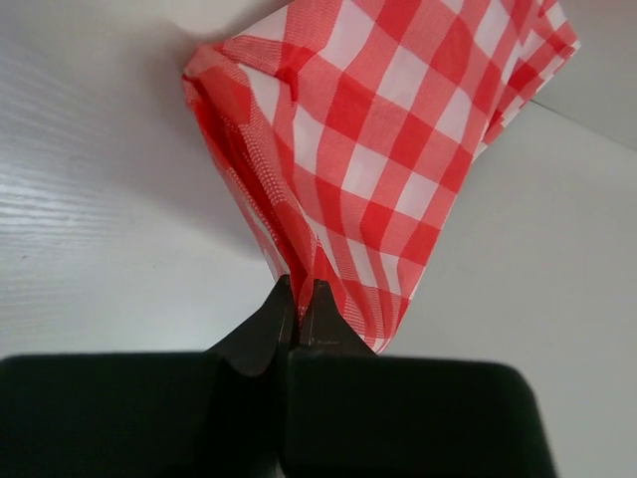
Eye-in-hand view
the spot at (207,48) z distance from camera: 17.6 cm
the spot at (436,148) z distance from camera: 28.5 cm
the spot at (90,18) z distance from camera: 14.1 cm
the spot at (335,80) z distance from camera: 22.6 cm
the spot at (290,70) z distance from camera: 20.4 cm
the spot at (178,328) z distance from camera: 30.8 cm
